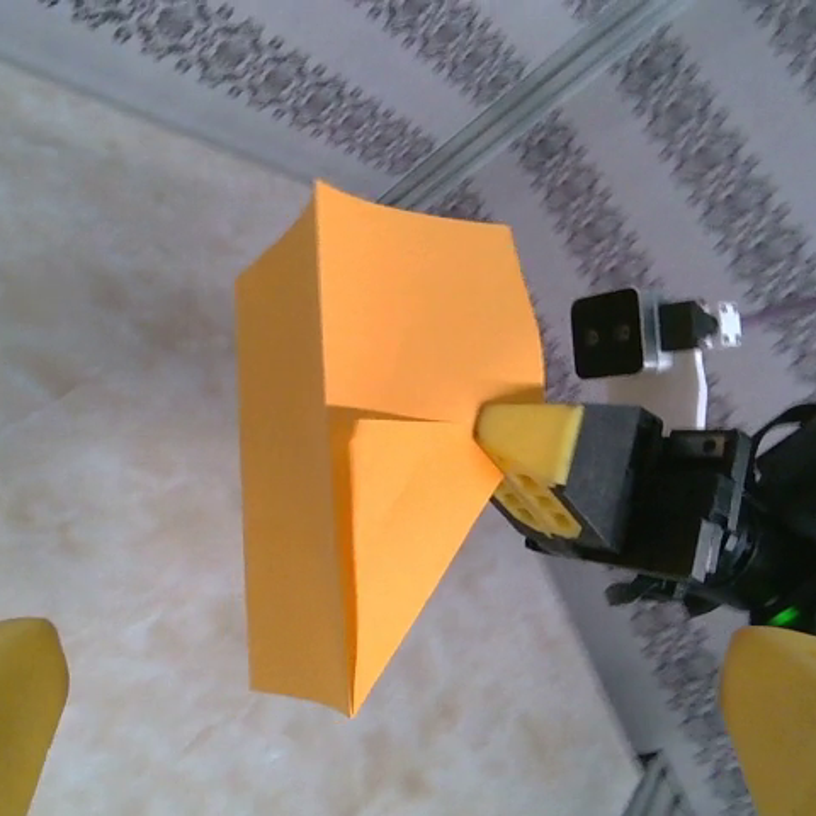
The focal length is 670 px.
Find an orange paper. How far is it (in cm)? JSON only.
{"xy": [385, 318], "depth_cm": 25.2}
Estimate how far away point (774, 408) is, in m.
0.665
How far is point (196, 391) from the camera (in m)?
0.457
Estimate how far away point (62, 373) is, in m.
0.382
